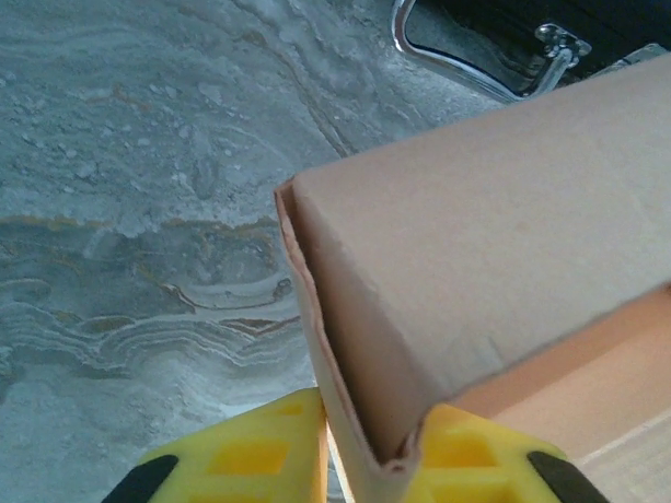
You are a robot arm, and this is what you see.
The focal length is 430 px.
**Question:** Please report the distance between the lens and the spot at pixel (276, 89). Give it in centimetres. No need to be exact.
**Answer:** 19 cm, roughly.

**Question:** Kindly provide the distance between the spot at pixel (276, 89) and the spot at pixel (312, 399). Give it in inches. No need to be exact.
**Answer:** The distance is about 6 in.

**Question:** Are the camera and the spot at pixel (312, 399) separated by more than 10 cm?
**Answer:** no

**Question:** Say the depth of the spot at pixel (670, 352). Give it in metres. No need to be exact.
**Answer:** Estimated at 0.15 m.

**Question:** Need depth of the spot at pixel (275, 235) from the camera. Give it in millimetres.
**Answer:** It's roughly 180 mm from the lens.

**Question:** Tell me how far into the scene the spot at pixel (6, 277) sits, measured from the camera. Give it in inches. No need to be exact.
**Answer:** Maybe 6 in.

